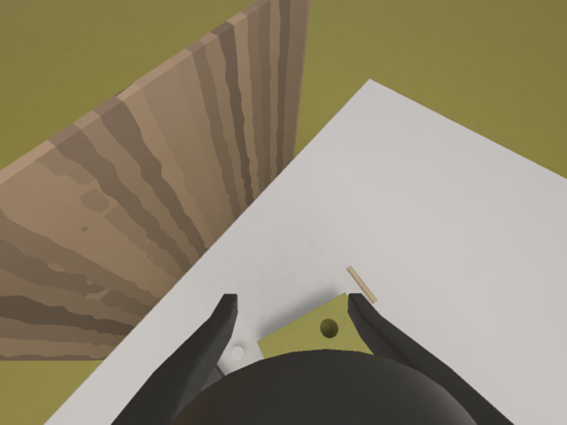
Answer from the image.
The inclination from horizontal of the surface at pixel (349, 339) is 0°.
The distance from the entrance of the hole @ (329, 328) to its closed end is 0.046 m.
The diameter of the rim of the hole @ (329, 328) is 0.027 m.
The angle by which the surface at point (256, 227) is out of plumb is 90°.
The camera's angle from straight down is 27°.
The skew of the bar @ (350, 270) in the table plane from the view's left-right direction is 57°.
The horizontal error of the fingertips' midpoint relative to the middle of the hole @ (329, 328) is 0.073 m.
